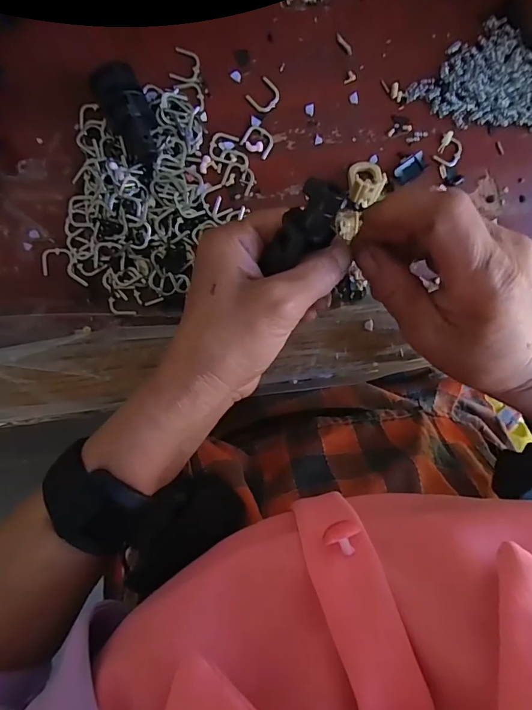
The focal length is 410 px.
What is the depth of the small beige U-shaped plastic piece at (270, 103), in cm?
26.5
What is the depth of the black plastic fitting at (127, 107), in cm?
24.1
